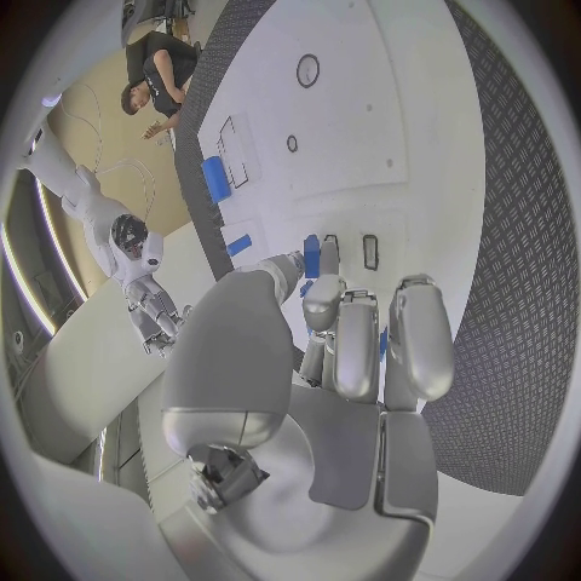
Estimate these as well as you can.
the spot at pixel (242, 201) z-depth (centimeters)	22.8
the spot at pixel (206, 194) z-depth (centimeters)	33.7
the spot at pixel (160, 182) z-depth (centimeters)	110.0
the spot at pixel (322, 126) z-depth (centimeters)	9.7
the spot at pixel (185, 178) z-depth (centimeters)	41.6
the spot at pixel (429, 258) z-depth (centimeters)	9.2
